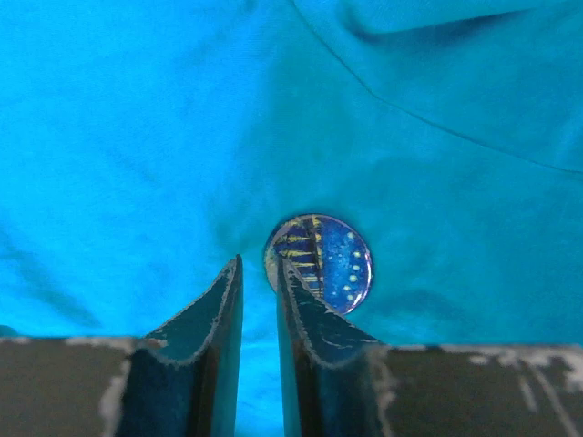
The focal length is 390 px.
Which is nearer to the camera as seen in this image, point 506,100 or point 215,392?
point 215,392

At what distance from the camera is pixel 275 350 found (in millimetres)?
179

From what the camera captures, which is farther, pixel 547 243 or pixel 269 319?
pixel 269 319

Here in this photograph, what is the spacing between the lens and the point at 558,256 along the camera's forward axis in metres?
0.152

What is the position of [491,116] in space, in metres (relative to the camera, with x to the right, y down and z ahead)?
(0.067, -0.035, 0.137)

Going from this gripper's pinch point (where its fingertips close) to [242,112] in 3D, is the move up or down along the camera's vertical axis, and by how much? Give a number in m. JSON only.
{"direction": "up", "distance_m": 0.058}

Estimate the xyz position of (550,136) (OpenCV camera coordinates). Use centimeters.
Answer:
(8.7, -2.8, 13.8)

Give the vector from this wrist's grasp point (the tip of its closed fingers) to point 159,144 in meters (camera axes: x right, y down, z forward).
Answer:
(-0.040, -0.048, 0.003)

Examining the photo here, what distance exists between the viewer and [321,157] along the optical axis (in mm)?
148

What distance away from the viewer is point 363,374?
35 mm

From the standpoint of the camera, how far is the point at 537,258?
0.501 ft

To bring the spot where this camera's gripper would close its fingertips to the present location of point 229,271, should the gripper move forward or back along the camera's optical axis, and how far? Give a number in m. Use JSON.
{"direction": "back", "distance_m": 0.021}

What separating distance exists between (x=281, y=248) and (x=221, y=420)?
91mm

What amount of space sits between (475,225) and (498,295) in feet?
0.105

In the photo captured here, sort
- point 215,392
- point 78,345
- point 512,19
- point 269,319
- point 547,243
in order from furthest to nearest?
point 269,319 > point 547,243 > point 512,19 > point 215,392 > point 78,345

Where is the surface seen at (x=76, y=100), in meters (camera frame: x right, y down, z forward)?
(-0.085, -0.047, 0.150)

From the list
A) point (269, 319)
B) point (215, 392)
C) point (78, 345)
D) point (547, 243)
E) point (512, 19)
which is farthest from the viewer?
point (269, 319)

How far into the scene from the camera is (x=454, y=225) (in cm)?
15.2

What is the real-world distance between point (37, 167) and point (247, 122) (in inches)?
3.73

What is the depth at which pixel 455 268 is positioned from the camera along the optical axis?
15.7 centimetres

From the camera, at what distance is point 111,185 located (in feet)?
0.526

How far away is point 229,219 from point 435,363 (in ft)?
0.429

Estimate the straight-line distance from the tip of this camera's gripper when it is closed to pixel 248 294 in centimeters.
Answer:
2.5

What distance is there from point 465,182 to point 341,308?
68 mm

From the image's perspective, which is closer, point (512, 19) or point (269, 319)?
point (512, 19)

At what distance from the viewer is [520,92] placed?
0.134m

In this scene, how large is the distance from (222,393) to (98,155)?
12.5cm
